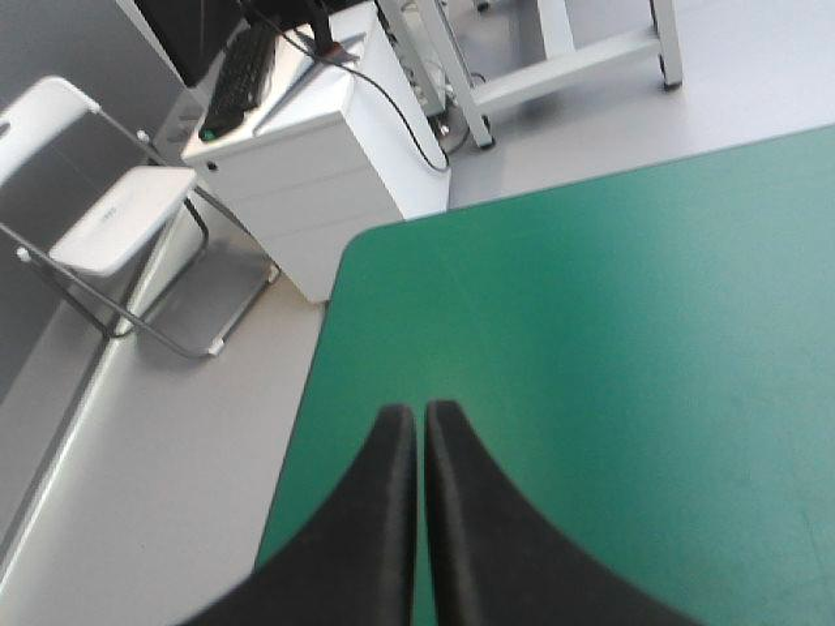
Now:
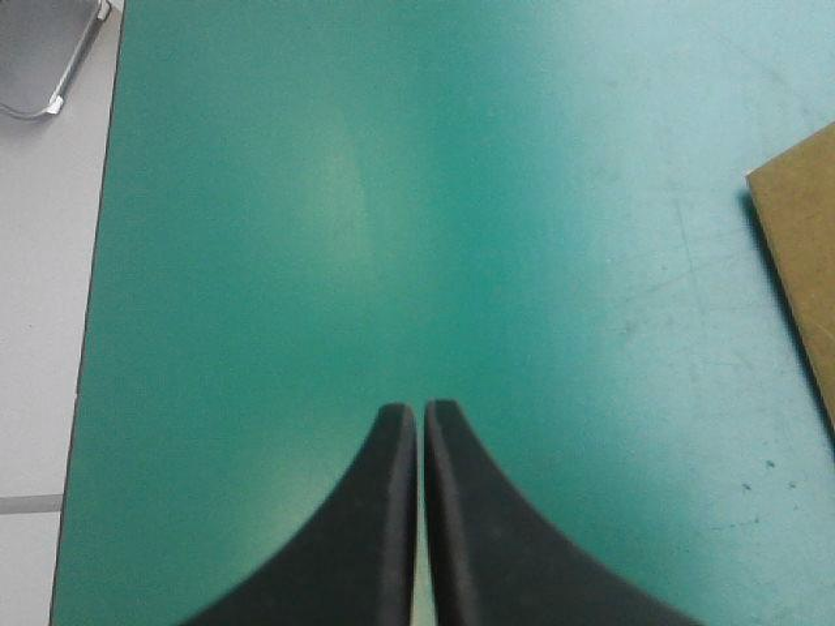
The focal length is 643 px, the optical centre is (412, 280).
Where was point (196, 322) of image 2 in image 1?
hidden
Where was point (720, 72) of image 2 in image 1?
[829, 390]
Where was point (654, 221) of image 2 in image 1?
[781, 516]
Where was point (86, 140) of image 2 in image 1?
[235, 378]
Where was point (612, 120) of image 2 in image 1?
[734, 421]
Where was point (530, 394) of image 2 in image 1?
out of view
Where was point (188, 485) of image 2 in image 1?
out of view
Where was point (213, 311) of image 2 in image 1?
hidden
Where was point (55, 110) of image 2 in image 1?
[215, 351]
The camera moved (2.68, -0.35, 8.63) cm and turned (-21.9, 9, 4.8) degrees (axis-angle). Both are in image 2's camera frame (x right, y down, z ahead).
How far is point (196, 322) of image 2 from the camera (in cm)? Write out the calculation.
Match in image 1: hidden, so can't triangulate
Depth ≈ 38.1 cm
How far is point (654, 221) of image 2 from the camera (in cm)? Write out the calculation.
Match in image 1: (781, 516)
Lens distortion: small
With the camera's turn undone = (781, 516) rotated by (21.9, -9, -4.8) degrees = (648, 230)
Parallax in y = 230 − 221 = 9 px, too small to triangulate
Depth ≈ 31.6 cm
